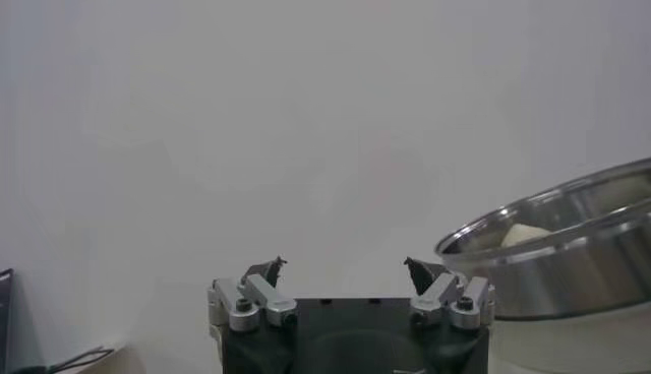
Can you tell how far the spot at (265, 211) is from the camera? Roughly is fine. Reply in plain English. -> Seen from the camera, the spot at (265, 211) lies at a depth of 63 centimeters.
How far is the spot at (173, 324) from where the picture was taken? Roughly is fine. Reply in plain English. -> Seen from the camera, the spot at (173, 324) lies at a depth of 63 centimeters.
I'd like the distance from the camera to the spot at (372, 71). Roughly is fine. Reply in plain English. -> Seen from the camera, the spot at (372, 71) lies at a depth of 62 centimeters.
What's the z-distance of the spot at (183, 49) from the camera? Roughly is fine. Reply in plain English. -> Judging by eye, the spot at (183, 49) is 62 centimeters from the camera.
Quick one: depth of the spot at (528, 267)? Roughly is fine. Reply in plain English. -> The spot at (528, 267) has a depth from the camera of 29 centimeters.
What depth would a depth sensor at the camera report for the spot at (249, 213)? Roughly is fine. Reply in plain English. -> The spot at (249, 213) is at a depth of 63 centimeters.
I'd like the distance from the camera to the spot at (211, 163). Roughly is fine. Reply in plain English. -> Judging by eye, the spot at (211, 163) is 63 centimeters from the camera.
